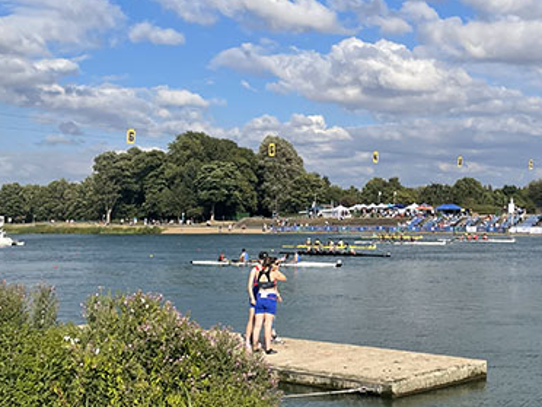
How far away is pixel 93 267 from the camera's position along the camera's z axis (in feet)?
272

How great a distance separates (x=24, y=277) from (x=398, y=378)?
2175 inches

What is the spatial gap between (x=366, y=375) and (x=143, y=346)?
9.91m

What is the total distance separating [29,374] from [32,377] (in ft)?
0.26

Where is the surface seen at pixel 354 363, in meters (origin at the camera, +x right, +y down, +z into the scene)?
(2.21, 4.16, 21.70)

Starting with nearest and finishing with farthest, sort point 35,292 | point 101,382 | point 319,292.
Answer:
point 101,382
point 35,292
point 319,292

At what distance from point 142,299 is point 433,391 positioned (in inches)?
411

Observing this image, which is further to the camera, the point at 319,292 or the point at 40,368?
the point at 319,292

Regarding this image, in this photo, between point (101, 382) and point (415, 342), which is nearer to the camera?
point (101, 382)

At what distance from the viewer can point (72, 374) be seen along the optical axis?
11.2 meters

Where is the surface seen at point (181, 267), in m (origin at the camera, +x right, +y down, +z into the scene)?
(-7.92, 5.77, 77.77)

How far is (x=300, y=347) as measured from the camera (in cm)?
2424

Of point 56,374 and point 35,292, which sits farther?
point 35,292

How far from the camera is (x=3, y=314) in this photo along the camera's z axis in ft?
47.5

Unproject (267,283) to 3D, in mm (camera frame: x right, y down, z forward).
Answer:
(-47, 2002, 21168)

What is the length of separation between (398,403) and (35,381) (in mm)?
9898

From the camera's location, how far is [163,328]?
37.7 feet

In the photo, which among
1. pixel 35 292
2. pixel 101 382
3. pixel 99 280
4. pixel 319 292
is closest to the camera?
pixel 101 382

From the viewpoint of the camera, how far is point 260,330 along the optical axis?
74.1ft

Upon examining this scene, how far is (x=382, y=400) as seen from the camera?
759 inches

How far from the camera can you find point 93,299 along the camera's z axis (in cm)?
1227

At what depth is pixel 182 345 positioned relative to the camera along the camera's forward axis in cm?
1140

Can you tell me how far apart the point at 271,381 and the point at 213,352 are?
879mm
